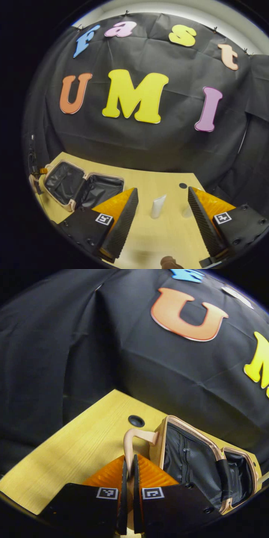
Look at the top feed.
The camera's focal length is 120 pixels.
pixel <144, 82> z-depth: 0.667 m.
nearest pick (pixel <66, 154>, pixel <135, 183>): Pixel <135, 183>.
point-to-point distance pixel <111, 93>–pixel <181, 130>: 0.499 m.
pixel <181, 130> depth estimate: 0.711 m.
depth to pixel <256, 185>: 0.509 m.
